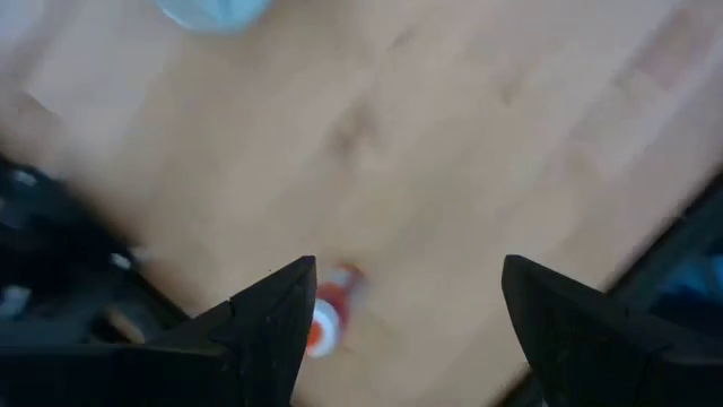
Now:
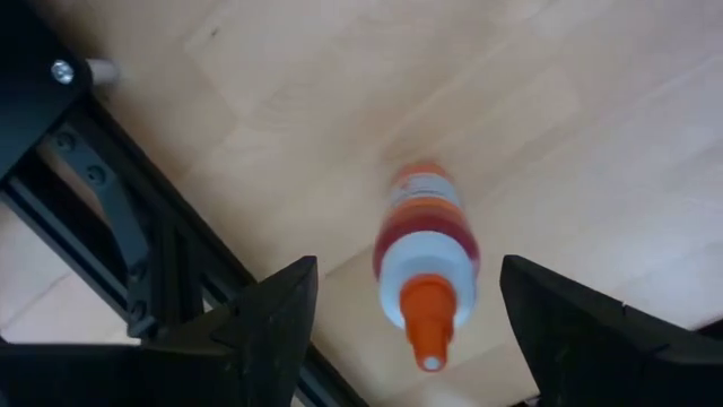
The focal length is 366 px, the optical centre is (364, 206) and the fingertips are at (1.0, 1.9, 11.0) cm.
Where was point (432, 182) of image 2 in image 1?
[338, 275]
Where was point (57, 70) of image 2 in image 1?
[116, 261]
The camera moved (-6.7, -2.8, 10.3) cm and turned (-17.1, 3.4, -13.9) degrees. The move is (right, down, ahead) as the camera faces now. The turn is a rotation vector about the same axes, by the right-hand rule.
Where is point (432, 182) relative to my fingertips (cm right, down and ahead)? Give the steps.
Same point in image 1: (338, 275)
Lens distortion: small
Corrected for the turn = (338, 275) rotated by (17.1, -3.4, 13.9) degrees = (314, 155)
Shift in x = 314 - 432 = -118 px
Pixels from centre = 314 - 364 = -50 px
Depth = (focal length * move right - pixels from centre * move ahead) / shift = (366 * (-6.7) - (-50) * 10.3) / (-118) = (-2452.2 - (-515)) / (-118) = -1937.2 / (-118) = 16.4 cm
Right of the camera = (x - centre x) * depth / focal length = (432 - 364) * 16.4 / 366 = 3.0 cm
Down from the camera = (y - centre y) * depth / focal length = (182 - 206) * 16.4 / 366 = -1.1 cm
From the fingertips = (right, down, depth) - fingertips = (3.0, -1.1, 16.4) - (1.0, 1.9, 11.0) = (2.0, -3.0, 5.4) cm
Between the fingers? no
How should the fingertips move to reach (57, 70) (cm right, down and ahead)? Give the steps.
Same point in image 1: (116, 261)
Lens distortion: small, but the shift is too small to rely on once the turn is undone
Estimated depth: about 16.0 cm
Right of the camera: about -13.7 cm
Down from the camera: about -6.0 cm
From the fingertips = (right, down, depth) - fingertips = (-13.7, -6.0, 16.0) - (1.0, 1.9, 11.0) = (-14.7, -7.9, 5.0) cm
Between the fingers? no
